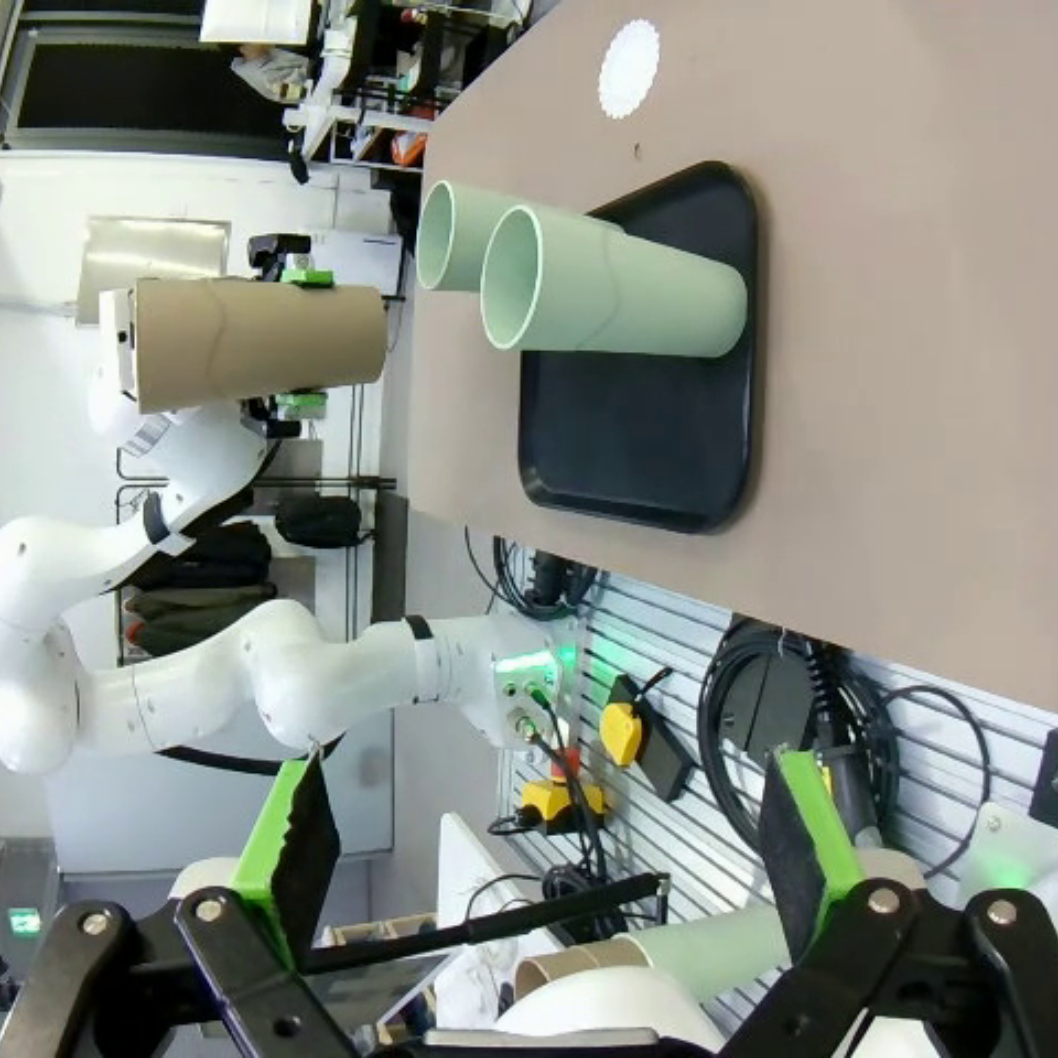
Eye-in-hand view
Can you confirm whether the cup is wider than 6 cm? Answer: yes
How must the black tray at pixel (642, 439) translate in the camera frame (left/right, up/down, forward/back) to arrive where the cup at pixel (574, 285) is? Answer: left 6.4 cm; up 6.2 cm; back 18.4 cm
